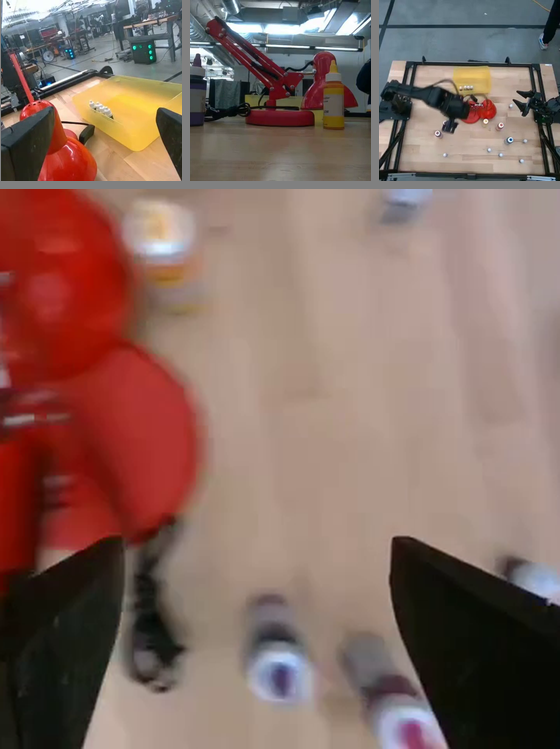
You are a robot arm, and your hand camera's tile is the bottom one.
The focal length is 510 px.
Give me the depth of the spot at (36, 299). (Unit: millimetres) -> Roughly 242 mm.
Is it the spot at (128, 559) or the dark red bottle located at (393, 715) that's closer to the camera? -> The dark red bottle located at (393, 715).
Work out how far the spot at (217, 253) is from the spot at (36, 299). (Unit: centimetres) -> Roughly 14.9 cm.
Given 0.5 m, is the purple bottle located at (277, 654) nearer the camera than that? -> Yep.
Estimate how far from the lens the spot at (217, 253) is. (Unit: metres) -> Roughly 0.351 m.
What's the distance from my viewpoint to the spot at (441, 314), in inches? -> Roughly 14.4 in.
